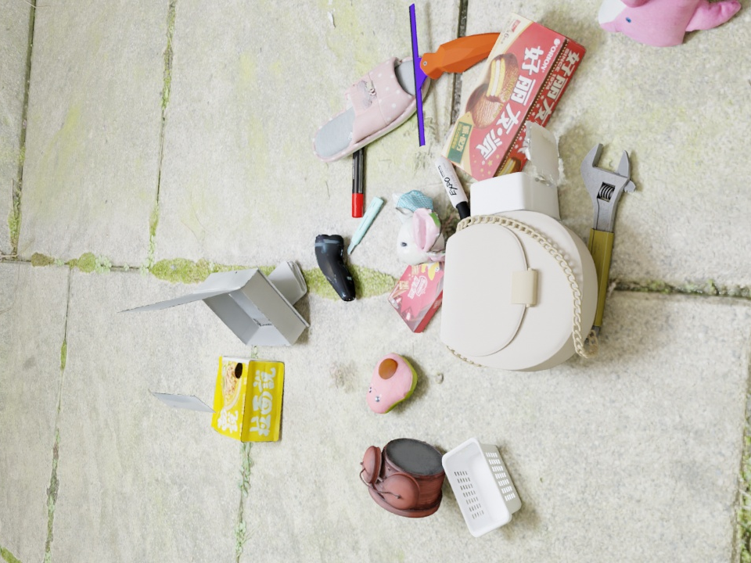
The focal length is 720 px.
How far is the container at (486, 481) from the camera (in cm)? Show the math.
Opposite edges: (462, 443), (499, 527)
Real span across the view ≈ 13.7 cm
Span in pixels = √((499 - 462)² + (527 - 443)²) = 92 px
Depth = focal length · real span / span in pixels = 720 · 13.7 / 92 = 107.2 cm
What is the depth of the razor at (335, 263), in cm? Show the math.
Opposite edges: (327, 234), (343, 300)
Real span across the view ≈ 12.5 cm
Span in pixels = √((343 - 327)² + (300 - 234)²) = 68 px
Depth = focal length · real span / span in pixels = 720 · 12.5 / 68 = 132.4 cm
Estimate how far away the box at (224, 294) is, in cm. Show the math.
Opposite edges: (123, 312), (305, 286)
Real span across the view ≈ 33.7 cm
Span in pixels = √((305 - 123)² + (312 - 286)²) = 184 px
Depth = focal length · real span / span in pixels = 720 · 33.7 / 184 = 131.9 cm
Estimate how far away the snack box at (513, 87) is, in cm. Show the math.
Opposite edges: (552, 29), (473, 179)
Real span across the view ≈ 25.0 cm
Span in pixels = √((552 - 473)² + (179 - 29)²) = 170 px
Depth = focal length · real span / span in pixels = 720 · 25.0 / 170 = 105.9 cm
